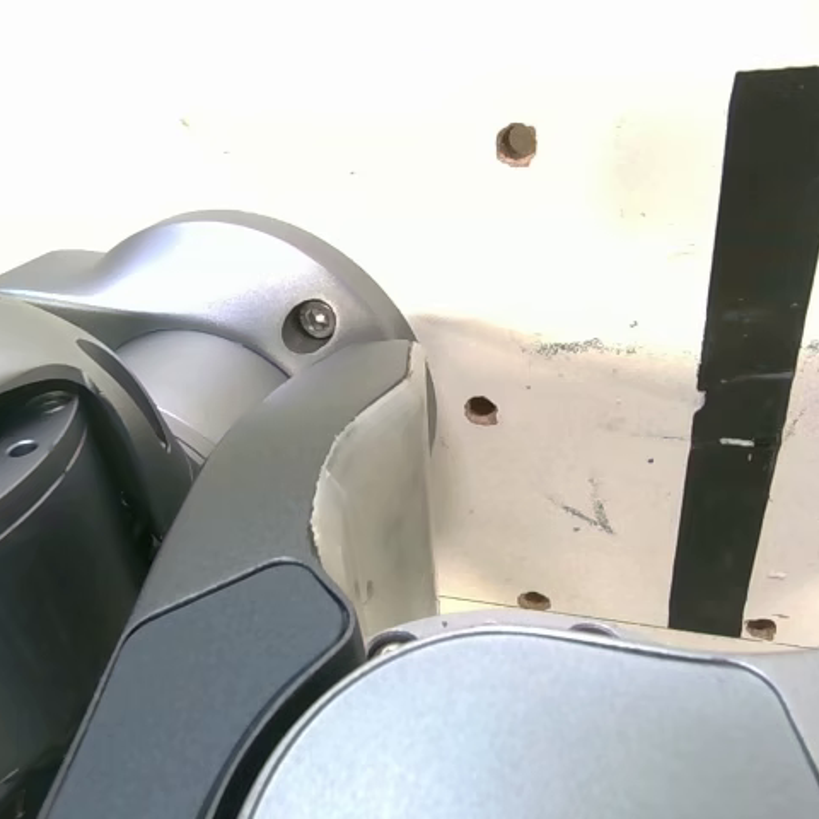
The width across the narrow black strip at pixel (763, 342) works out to 0.020 m.
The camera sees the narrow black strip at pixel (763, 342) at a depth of 0.146 m.
